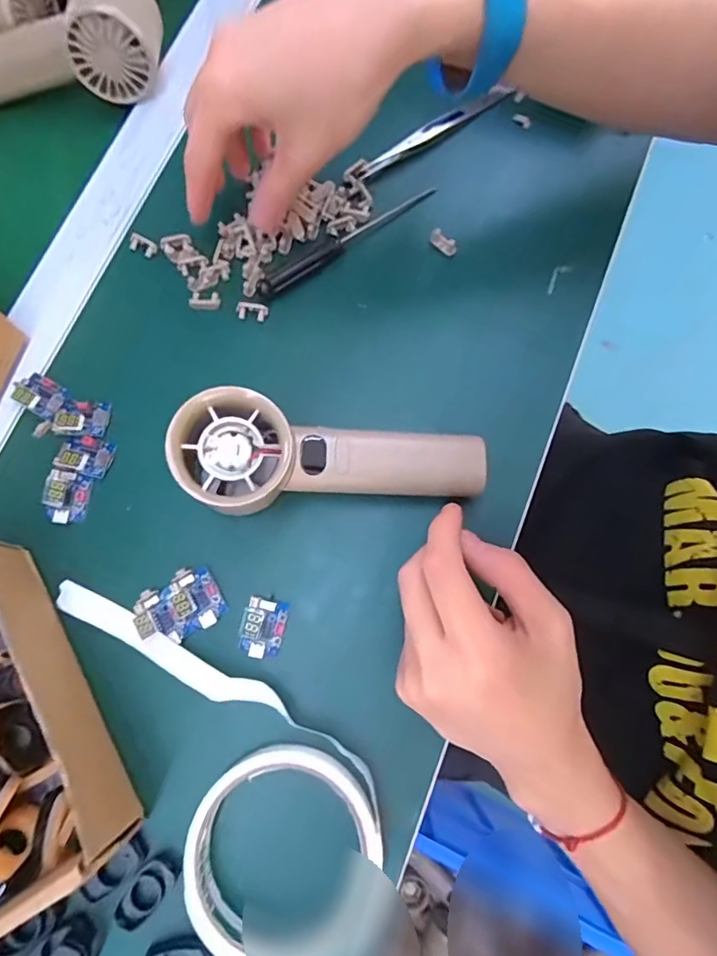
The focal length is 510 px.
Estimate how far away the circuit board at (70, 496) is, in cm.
28.8
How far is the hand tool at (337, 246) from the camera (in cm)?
32.1
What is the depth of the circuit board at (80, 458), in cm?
29.3
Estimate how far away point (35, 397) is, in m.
0.297
